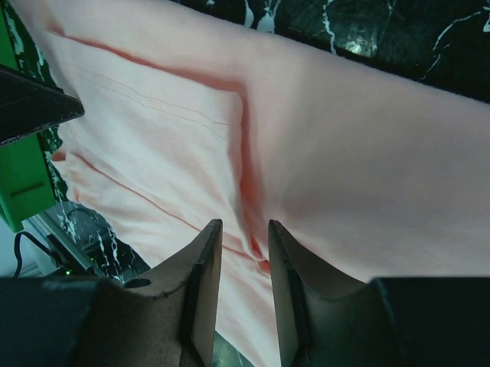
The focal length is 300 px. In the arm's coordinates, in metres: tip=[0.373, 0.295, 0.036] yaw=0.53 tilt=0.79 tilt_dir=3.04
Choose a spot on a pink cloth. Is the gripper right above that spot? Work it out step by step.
Pink cloth: pixel (217, 118)
Going straight down, the gripper lands at: (258, 216)
Error right in the picture ≈ -0.019 m
Error up in the picture ≈ 0.051 m
Picture right, in the arm's axes = (cos(yaw), sin(yaw)) = (cos(0.53), sin(0.53)) = (0.863, 0.506)
Picture up, in the arm's axes = (-sin(yaw), cos(yaw)) = (-0.506, 0.863)
Move = error right × picture right + error up × picture up = -0.019 × (0.863, 0.506) + 0.051 × (-0.506, 0.863) = (-0.042, 0.034) m
Target = tip + move = (0.373, 0.295) + (-0.042, 0.034) = (0.331, 0.329) m
Length of the move = √((-0.042)² + 0.034²) = 0.054 m
Lined up (within 0.02 m)? 0.054 ≥ 0.02, so no
